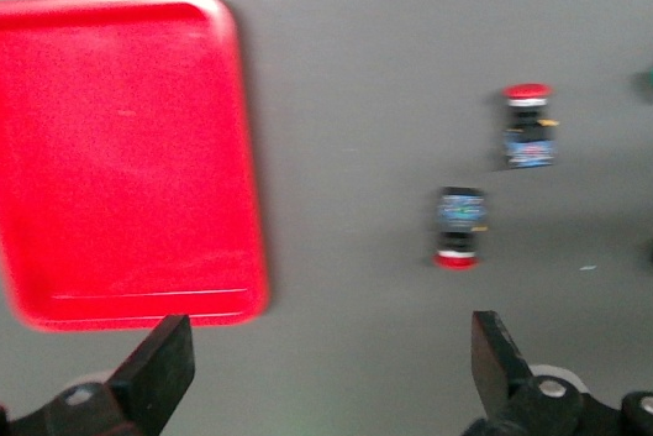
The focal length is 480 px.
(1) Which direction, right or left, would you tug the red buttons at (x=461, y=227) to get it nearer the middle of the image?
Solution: left
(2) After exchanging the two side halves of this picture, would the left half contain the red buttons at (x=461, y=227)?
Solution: yes
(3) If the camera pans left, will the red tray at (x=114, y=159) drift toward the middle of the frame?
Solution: yes
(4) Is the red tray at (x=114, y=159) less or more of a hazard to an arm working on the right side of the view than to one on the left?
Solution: less
